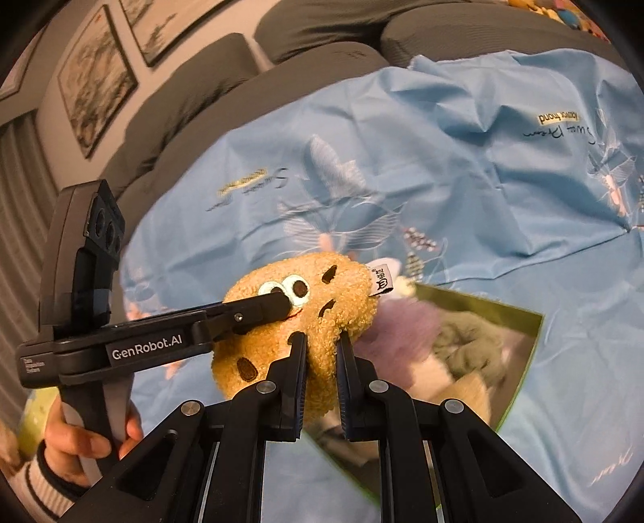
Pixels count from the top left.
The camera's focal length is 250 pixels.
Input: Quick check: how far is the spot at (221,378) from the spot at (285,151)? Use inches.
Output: 12.4 inches
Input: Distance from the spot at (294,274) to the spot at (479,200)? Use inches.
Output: 11.2 inches
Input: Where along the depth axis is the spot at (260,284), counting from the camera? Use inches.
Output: 6.8 inches
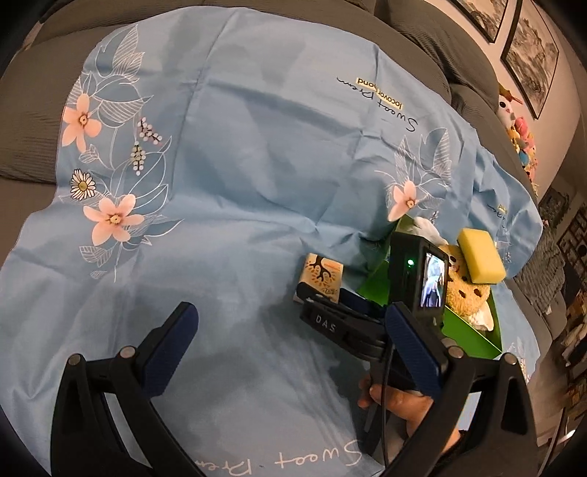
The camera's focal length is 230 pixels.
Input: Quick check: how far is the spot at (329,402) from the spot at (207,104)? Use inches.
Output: 15.7 inches
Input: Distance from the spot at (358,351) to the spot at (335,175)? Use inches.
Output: 10.6 inches
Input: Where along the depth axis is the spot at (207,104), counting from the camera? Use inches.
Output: 10.2 inches
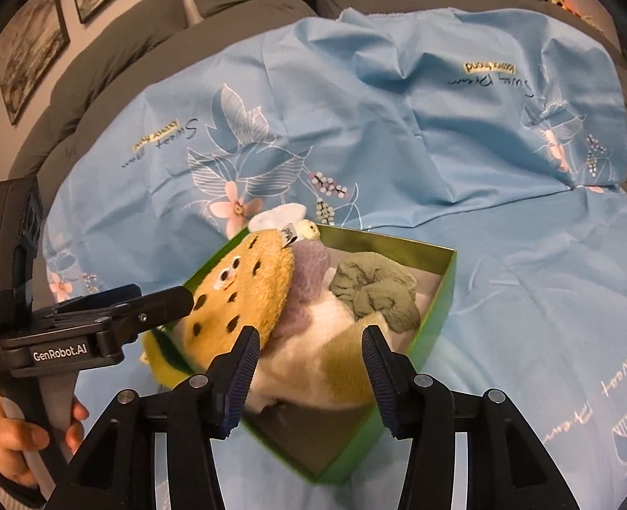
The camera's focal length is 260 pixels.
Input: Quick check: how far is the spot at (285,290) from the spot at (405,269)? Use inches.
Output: 5.2 inches
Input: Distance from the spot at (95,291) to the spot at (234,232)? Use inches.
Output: 17.6 inches
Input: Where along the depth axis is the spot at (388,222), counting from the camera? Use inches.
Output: 15.1 inches
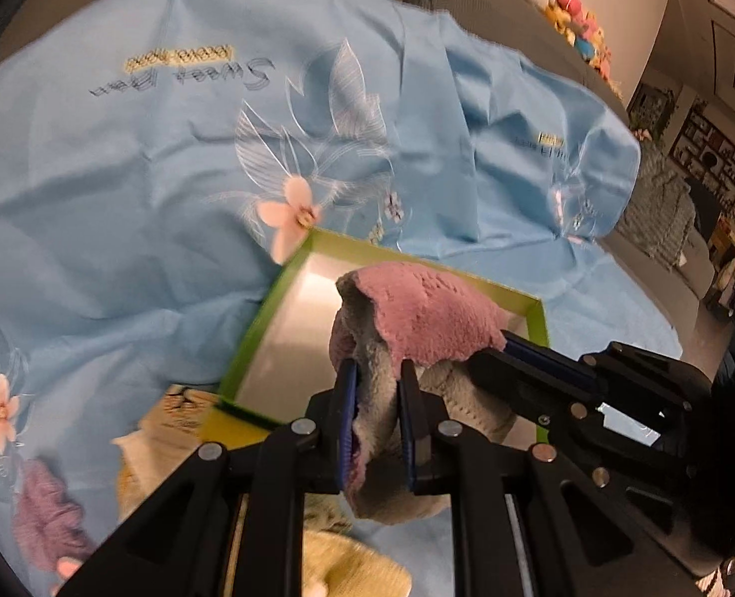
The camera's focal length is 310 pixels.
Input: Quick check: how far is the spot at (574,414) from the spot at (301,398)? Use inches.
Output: 8.9 inches
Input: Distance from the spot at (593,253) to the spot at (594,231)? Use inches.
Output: 2.6 inches
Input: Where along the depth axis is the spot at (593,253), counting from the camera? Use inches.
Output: 23.6 inches
